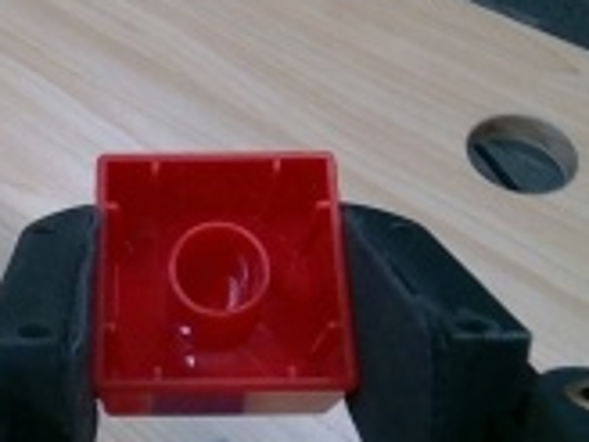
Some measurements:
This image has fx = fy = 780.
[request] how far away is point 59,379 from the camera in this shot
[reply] roughly 6.9 centimetres
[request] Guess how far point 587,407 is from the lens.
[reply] roughly 7.1 centimetres
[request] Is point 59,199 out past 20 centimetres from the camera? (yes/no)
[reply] yes
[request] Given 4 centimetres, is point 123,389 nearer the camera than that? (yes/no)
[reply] no
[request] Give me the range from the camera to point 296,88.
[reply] roughly 40.6 centimetres
